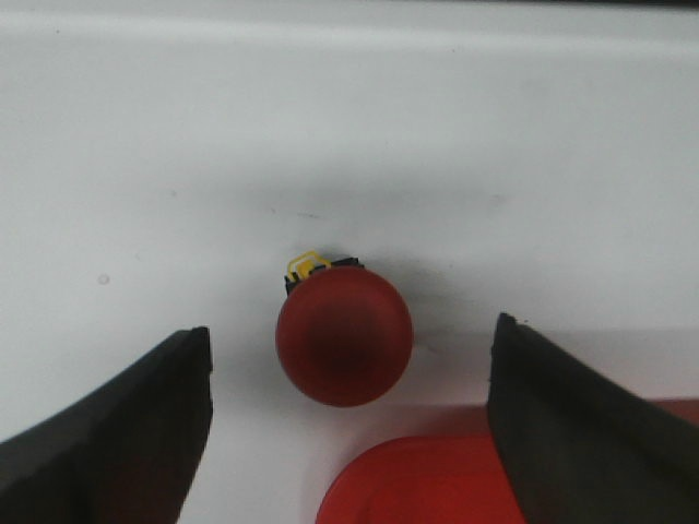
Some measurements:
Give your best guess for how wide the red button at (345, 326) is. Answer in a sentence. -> The red button at (345, 326) is roughly 3.8 centimeters across.
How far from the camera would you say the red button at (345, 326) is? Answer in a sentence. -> The range from the camera to the red button at (345, 326) is 15.0 centimeters.
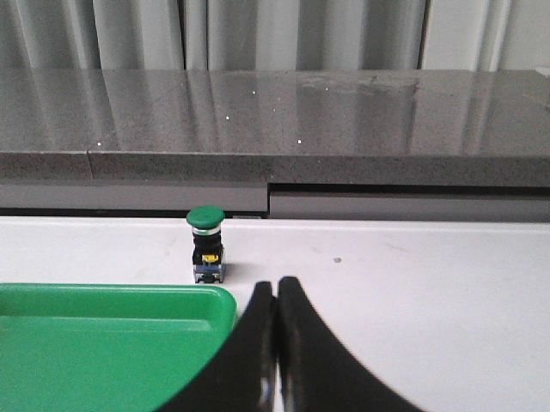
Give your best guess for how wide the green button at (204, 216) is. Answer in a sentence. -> The green button at (204, 216) is roughly 3.7 centimeters across.
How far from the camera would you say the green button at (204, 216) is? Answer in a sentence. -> The range from the camera to the green button at (204, 216) is 42.4 centimeters.
